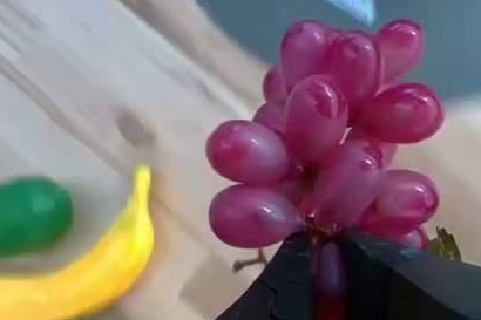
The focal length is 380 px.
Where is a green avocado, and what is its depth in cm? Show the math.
Position in the image: (20, 219)
Opposite edges: (12, 180), (26, 252)
Span in pixels = sqrt((26 - 12)^2 + (252 - 180)^2) = 73 px
Actual span ≈ 4.7 cm
Distance = focal length * actual span / span in pixels = 380 * 4.7 / 73 = 24.5 cm
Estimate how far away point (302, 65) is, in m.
0.111
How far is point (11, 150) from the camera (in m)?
0.278
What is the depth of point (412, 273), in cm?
6.2
